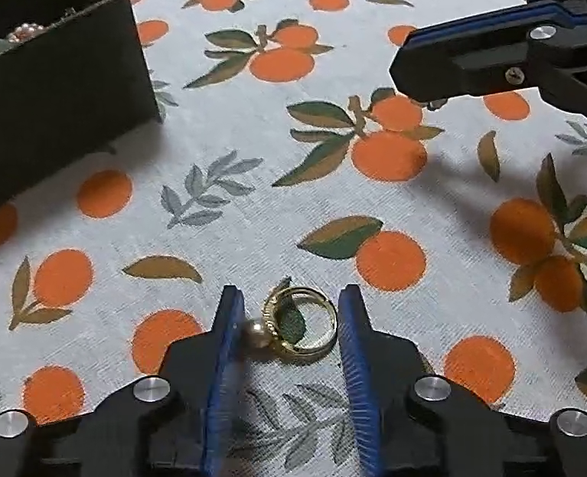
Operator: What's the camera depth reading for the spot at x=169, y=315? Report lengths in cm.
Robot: 13.5
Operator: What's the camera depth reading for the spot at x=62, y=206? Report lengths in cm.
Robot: 15.5
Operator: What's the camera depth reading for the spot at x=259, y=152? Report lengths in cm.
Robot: 16.7
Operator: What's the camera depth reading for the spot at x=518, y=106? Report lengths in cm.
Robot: 18.0
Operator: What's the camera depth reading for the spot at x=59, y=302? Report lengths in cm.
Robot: 13.6
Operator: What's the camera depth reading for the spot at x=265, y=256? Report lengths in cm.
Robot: 14.5
